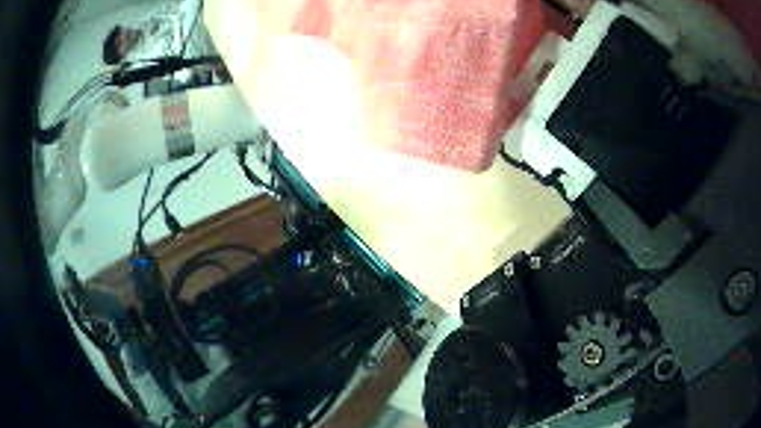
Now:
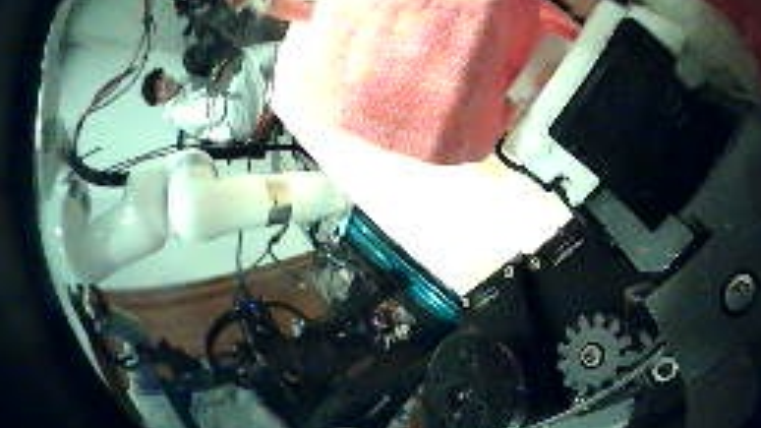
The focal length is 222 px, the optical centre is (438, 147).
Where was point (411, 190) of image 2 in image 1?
[300, 81]
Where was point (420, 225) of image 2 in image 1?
[315, 140]
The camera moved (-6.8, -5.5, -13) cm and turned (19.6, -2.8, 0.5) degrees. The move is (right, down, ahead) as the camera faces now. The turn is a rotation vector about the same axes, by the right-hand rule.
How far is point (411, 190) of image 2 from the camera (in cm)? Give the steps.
In image 1: (300, 81)
Lens distortion: too large to triangulate
Depth ≈ 30.4 cm
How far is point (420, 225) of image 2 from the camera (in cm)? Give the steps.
In image 1: (315, 140)
Lens distortion: too large to triangulate
Depth ≈ 29.5 cm
